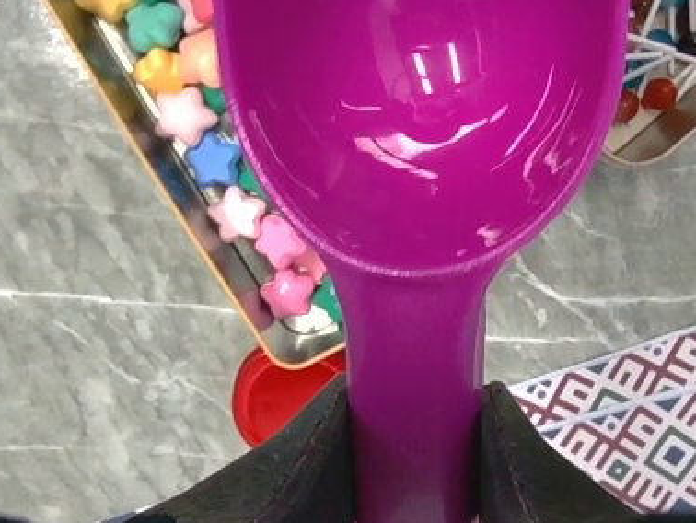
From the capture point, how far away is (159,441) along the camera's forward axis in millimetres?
359

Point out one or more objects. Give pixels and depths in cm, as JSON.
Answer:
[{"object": "purple scoop", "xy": [411, 70], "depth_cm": 11.9}]

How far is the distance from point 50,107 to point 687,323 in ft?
1.01

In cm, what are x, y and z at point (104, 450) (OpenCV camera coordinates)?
(-11.6, 9.1, 36.1)

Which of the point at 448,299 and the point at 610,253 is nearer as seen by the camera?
the point at 448,299

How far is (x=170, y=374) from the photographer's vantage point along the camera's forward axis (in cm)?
35.2

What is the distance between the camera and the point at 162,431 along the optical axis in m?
0.36

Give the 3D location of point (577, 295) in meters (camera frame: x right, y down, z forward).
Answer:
(0.111, 0.016, 0.339)

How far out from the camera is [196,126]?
0.30m

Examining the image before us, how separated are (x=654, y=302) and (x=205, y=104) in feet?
0.74

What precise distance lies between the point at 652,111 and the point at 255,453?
0.28 m

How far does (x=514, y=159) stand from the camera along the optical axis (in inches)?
4.43

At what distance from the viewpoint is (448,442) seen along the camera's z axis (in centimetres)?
12.3

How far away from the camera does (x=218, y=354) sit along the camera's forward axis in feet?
1.15

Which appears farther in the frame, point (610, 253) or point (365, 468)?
point (610, 253)

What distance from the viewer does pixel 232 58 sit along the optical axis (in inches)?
4.46

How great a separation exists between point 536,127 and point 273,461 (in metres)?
0.06
